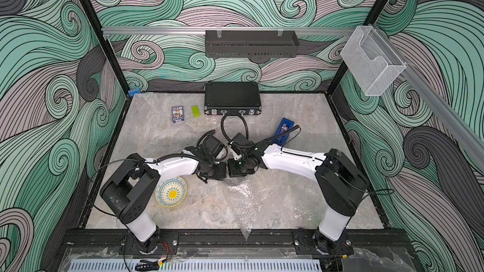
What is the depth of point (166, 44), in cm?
105.7
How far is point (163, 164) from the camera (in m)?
0.53
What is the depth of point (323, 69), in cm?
117.7
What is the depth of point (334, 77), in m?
1.20
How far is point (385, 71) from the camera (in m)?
0.75
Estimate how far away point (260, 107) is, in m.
1.09
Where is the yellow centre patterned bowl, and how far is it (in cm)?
(171, 194), 85.5 cm
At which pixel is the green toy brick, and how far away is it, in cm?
(195, 109), 114.0 cm
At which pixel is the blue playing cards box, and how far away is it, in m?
(176, 111), 1.125 m
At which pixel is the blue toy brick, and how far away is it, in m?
(132, 93), 1.246 m
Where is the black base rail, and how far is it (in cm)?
(380, 240), 76.3 cm
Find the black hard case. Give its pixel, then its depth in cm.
(225, 98), 114.6 cm
